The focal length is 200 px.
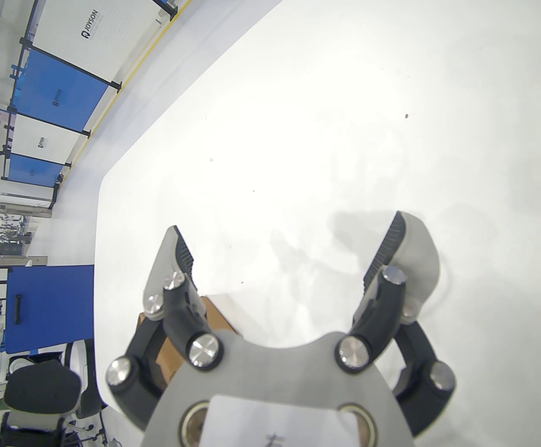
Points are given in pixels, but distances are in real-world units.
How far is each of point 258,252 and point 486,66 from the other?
0.832ft

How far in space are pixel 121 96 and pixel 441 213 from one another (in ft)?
13.156

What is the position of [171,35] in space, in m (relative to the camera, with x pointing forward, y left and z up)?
(2.181, 1.216, 2.084)

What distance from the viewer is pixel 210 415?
0.144ft

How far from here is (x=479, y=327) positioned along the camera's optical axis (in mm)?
127

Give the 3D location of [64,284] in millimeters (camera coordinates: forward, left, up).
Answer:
(969, 1108, -344)

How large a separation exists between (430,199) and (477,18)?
0.516 ft

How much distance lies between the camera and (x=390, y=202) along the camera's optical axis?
168 mm

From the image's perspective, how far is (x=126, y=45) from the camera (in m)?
2.448

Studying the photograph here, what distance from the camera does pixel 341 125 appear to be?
200 mm

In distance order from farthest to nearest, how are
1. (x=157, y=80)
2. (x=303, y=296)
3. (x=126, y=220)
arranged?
(x=157, y=80), (x=126, y=220), (x=303, y=296)

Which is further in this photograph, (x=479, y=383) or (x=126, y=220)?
(x=126, y=220)

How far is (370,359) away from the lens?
0.181 feet

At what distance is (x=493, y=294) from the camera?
126mm

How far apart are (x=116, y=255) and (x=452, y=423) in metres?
0.611

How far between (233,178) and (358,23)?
221 mm

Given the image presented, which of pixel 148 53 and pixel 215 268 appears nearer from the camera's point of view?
pixel 215 268

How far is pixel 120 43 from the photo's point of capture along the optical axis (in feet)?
7.872

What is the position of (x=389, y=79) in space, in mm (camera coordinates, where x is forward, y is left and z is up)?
(181, -102, 125)

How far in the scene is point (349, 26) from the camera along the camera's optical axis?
210 mm

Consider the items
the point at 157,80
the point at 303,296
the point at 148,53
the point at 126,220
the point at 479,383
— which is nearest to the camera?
the point at 479,383

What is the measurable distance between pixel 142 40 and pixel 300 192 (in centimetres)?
366.8

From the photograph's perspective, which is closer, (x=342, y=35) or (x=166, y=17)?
(x=342, y=35)
